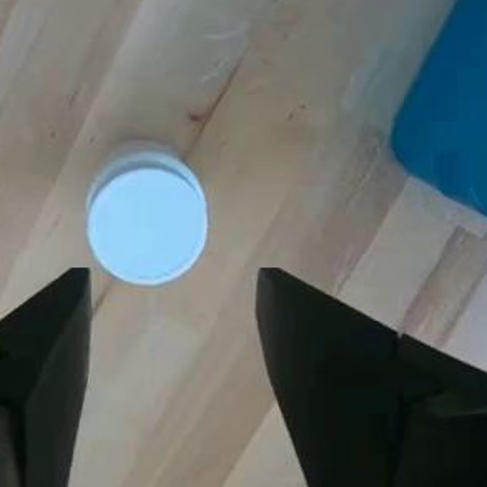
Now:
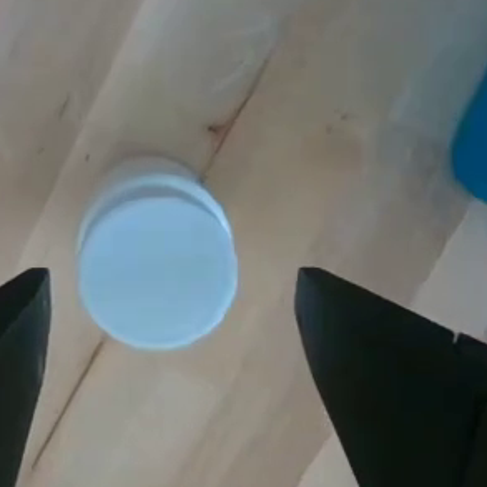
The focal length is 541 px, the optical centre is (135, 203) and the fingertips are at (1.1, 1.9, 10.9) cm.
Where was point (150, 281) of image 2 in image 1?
[143, 230]
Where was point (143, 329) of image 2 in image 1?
[138, 267]
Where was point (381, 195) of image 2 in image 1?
[333, 171]
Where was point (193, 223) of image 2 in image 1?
[176, 192]
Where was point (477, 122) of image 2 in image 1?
[411, 113]
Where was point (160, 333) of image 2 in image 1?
[150, 269]
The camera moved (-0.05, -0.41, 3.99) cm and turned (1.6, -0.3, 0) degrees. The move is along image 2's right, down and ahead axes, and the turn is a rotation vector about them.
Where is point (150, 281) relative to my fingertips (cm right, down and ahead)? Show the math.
In image 1: (143, 230)
Lens distortion: small
With the camera's turn undone = (143, 230) rotated by (-1.6, 0.3, 0) degrees = (146, 245)
Parallax in y = 245 - 281 = -36 px
Pixels from centre = 245 - 203 = 42 px
Depth = (focal length * move down - pixels from centre * move ahead) / parallax = (541 * (-0.41) - 42 * 3.99) / (-36) = (-221.81 - 167.58) / (-36) = -389.39 / (-36) = 10.8 cm
Right of the camera = (x - centre x) * depth / focal length = (150 - 135) * 10.8 / 541 = 0.3 cm
Down from the camera = (y - centre y) * depth / focal length = (281 - 203) * 10.8 / 541 = 1.6 cm
From the fingertips = (right, down, depth) - fingertips = (0.3, 1.6, 10.8) - (1.1, 1.9, 10.9) = (-0.8, -0.3, -0.1) cm
Between the fingers? yes
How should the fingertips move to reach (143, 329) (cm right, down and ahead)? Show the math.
In image 1: (138, 267)
Lens distortion: small
With the camera's turn undone = (138, 267) rotated by (-1.6, 0.3, 0) degrees = (141, 282)
Parallax in y = 282 - 329 = -47 px
Pixels from centre = 282 - 203 = 79 px
Depth = (focal length * move down - pixels from centre * move ahead) / parallax = (541 * (-0.41) - 79 * 3.99) / (-47) = (-221.81 - 315.21) / (-47) = -537.02 / (-47) = 11.4 cm
Right of the camera = (x - centre x) * depth / focal length = (143 - 135) * 11.4 / 541 = 0.2 cm
Down from the camera = (y - centre y) * depth / focal length = (329 - 203) * 11.4 / 541 = 2.7 cm
From the fingertips = (right, down, depth) - fingertips = (0.2, 2.7, 11.4) - (1.1, 1.9, 10.9) = (-0.9, 0.8, 0.5) cm
Between the fingers? yes
